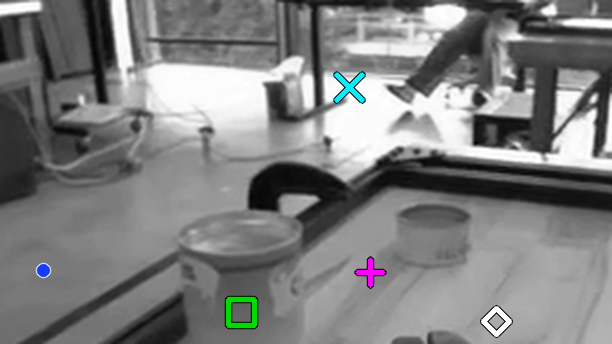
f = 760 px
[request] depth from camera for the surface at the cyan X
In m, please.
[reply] 5.11 metres
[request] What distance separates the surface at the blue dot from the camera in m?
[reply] 2.78 metres
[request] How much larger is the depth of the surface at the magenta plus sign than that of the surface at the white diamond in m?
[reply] 0.09 metres
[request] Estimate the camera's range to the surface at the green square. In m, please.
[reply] 0.40 metres
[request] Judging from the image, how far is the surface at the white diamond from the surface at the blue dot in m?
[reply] 2.53 metres
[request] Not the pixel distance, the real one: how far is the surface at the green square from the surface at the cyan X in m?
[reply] 4.77 metres
